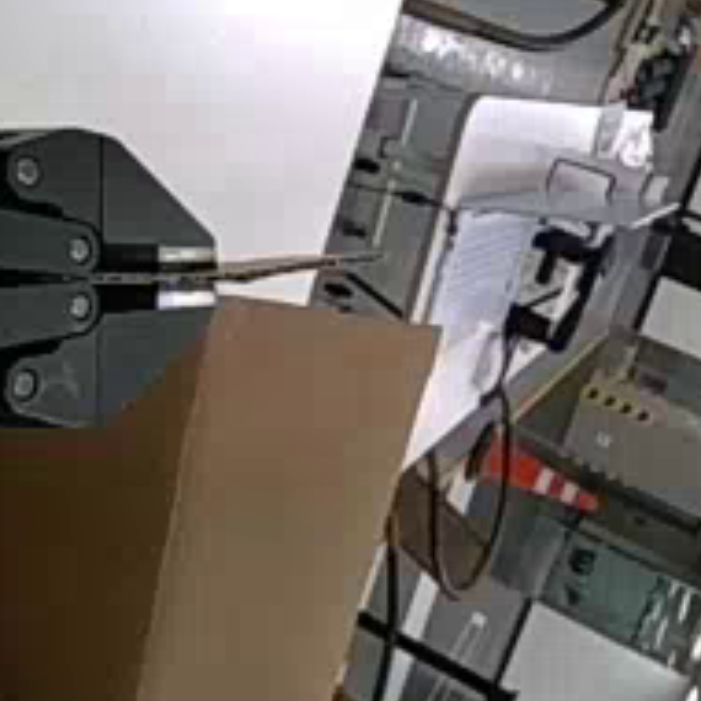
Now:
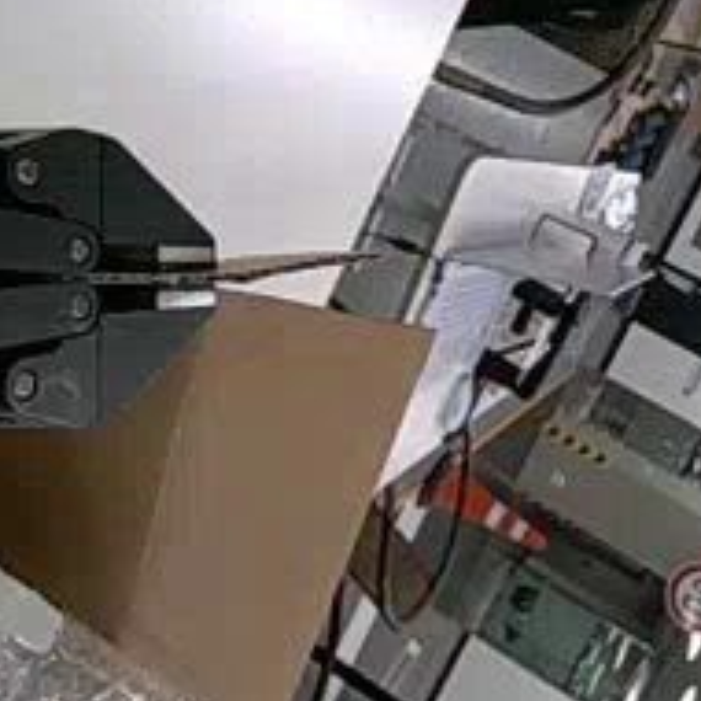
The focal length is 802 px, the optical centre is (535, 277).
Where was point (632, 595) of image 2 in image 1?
[690, 548]
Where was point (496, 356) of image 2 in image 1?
[523, 309]
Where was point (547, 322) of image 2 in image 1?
[573, 269]
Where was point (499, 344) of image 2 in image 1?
[526, 297]
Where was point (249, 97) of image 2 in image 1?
out of view
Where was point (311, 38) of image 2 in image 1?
out of view
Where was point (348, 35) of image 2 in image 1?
out of view
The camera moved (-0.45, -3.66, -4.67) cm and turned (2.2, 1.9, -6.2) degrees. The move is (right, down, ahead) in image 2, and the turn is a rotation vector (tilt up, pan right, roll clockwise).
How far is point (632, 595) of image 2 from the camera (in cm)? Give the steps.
In image 1: (690, 548)
Lens distortion: small
With the camera's turn undone = (690, 548) rotated by (-2.2, -1.9, 6.2) degrees = (633, 595)
Parallax in x = 633 − 632 = 1 px, too small to triangulate
Depth ≈ 1263.1 cm
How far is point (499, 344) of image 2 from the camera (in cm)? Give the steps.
In image 1: (526, 297)
Lens distortion: small
With the camera's turn undone = (526, 297) rotated by (-2.2, -1.9, 6.2) degrees = (496, 325)
Parallax in y = 325 − 344 = -19 px
Pixels from centre = 325 − 277 = 48 px
Depth = (focal length × move down − pixels from centre × move ahead) / parallax = (802 × (-3.66) − 48 × (-4.67)) / (-19) = (-2935.32 − (-224.16)) / (-19) = -2711.16 / (-19) = 142.7 cm
